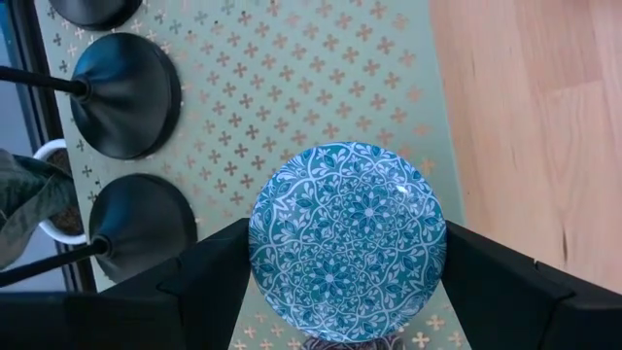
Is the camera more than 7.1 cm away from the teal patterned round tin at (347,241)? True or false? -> true
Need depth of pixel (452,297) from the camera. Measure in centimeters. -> 9.3 cm
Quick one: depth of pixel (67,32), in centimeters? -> 18.5 cm
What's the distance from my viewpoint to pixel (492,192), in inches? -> 10.1 in
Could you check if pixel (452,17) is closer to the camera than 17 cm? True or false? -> false
